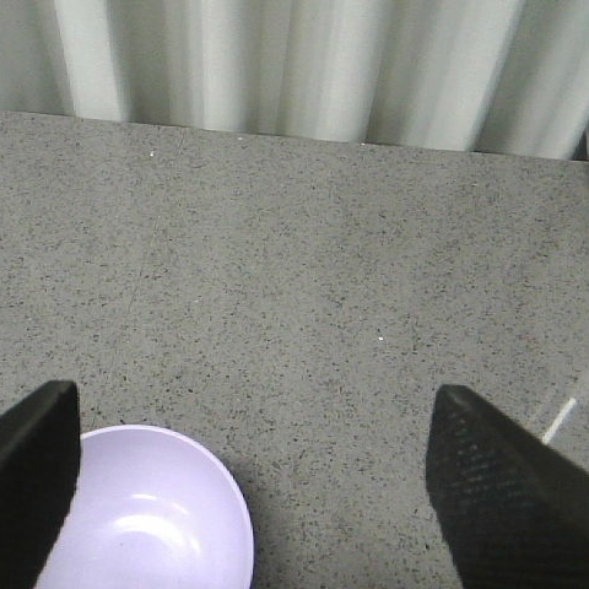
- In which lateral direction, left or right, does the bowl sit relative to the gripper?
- Left
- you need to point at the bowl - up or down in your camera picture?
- Down
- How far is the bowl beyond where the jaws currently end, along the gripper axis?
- 17.7 centimeters
